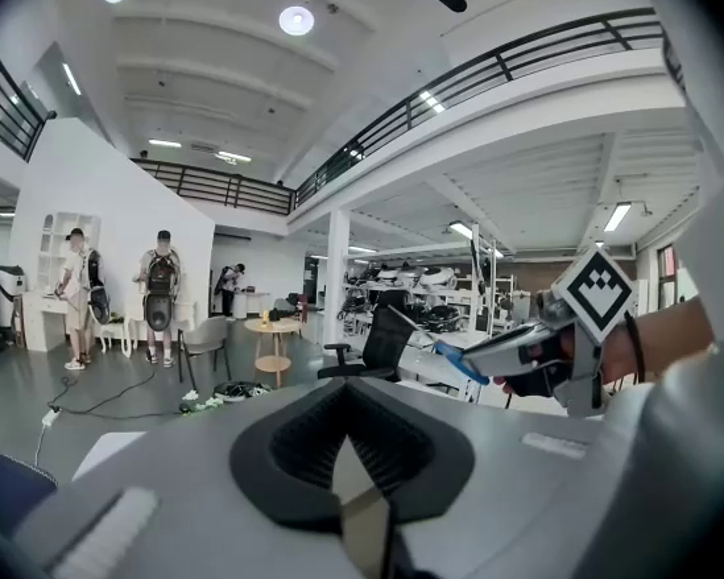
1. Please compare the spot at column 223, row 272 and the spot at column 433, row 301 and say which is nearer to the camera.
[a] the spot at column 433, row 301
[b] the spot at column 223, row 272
[a] the spot at column 433, row 301
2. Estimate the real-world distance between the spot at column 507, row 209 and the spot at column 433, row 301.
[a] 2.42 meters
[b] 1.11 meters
[a] 2.42 meters
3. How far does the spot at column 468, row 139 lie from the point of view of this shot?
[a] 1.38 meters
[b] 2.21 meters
[a] 1.38 meters
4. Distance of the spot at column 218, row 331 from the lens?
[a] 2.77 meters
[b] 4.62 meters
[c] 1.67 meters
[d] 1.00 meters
[c] 1.67 meters
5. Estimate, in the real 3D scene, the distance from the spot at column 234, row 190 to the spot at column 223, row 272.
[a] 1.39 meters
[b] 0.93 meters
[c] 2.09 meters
[c] 2.09 meters
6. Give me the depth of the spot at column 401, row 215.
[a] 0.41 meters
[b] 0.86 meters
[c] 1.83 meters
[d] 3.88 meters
[d] 3.88 meters
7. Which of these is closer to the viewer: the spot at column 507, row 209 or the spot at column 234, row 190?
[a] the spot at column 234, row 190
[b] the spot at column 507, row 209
[b] the spot at column 507, row 209
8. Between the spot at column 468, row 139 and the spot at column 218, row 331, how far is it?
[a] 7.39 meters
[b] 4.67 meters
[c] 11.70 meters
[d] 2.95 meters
[d] 2.95 meters
